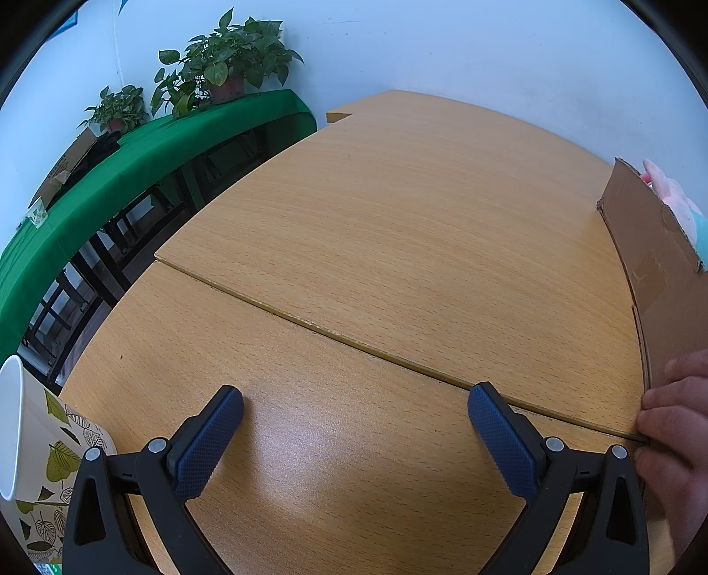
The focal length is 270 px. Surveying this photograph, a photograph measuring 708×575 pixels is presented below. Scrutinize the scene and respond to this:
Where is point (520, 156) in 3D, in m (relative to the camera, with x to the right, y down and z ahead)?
(0.232, -0.208, 0.283)

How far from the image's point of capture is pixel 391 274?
152 mm

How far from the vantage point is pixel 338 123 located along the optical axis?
1.108ft

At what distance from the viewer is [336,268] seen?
15.7 centimetres

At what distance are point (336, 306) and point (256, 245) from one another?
0.08 m

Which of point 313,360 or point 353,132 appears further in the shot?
point 353,132

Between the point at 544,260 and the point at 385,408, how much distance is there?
0.15 meters

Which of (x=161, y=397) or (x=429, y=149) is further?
(x=429, y=149)

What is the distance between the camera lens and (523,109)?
481mm

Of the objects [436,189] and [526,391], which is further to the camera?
[436,189]

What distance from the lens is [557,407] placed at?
0.328 ft

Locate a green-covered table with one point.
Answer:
[133,164]

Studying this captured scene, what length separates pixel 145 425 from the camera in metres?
0.09

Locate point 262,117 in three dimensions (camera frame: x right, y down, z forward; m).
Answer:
(-0.291, -0.599, 0.675)

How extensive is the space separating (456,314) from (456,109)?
21.90 inches

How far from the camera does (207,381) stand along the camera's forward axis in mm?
121

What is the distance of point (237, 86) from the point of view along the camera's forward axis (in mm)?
614

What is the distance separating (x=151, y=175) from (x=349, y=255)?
0.62 meters

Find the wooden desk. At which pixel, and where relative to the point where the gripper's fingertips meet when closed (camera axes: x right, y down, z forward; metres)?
(398, 221), offset (0.032, -0.093, 0.050)
